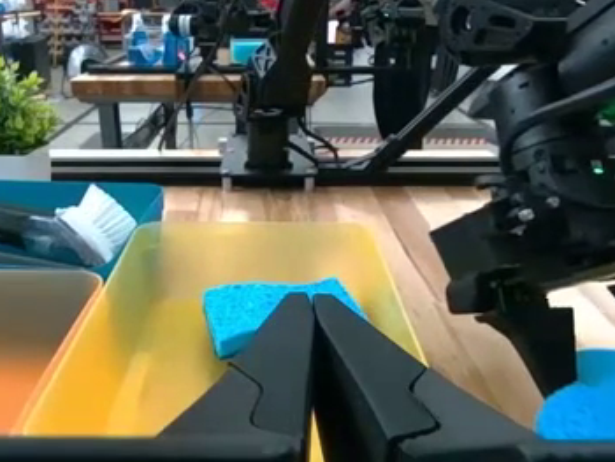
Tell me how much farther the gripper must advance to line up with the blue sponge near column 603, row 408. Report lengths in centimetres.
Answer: 17.5 centimetres
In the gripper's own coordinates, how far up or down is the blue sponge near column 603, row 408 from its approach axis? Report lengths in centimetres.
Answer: Down by 15.5 centimetres
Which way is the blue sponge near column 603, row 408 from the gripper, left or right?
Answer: Right
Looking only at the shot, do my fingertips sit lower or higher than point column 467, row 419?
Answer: Higher
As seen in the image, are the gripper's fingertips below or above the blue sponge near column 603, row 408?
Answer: Above
